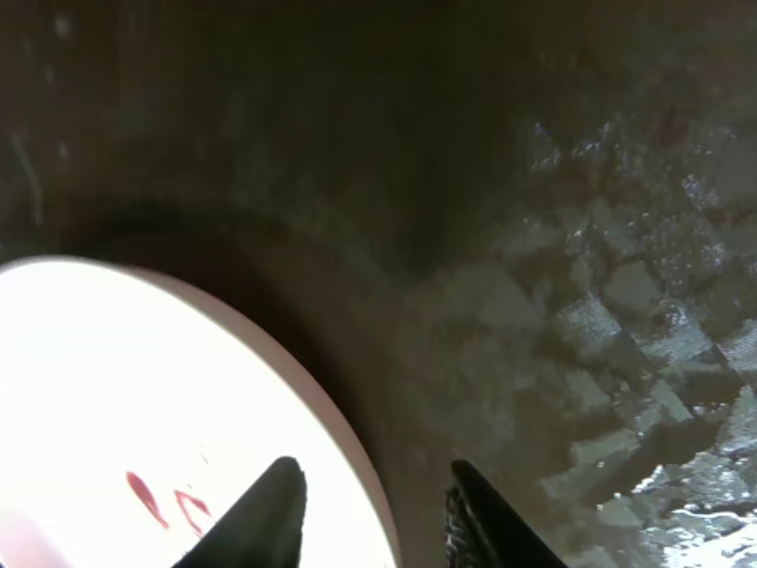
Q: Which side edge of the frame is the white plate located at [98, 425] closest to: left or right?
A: Left.
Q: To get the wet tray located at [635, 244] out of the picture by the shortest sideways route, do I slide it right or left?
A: Right.
